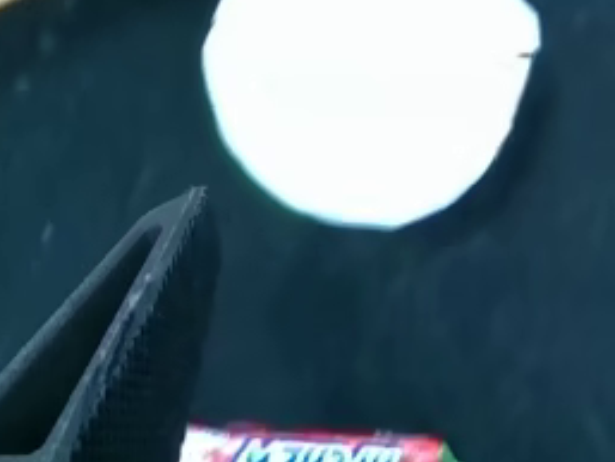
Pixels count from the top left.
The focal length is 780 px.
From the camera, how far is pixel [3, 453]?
8.4 centimetres
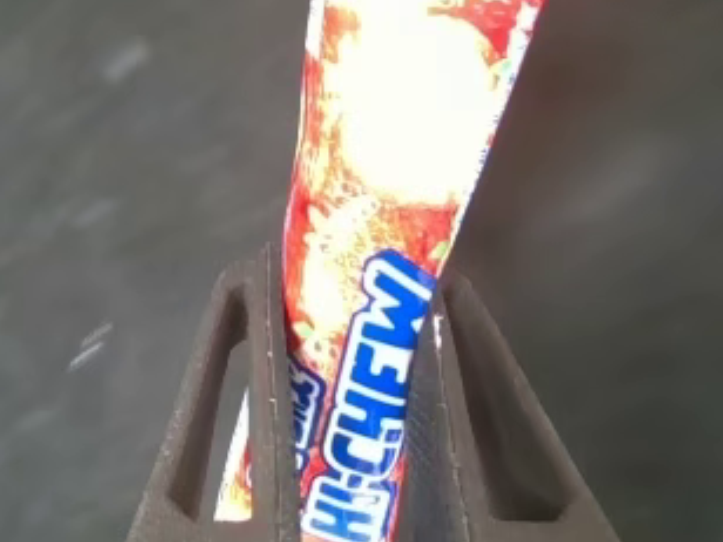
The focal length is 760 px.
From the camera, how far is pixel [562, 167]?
19.0 centimetres
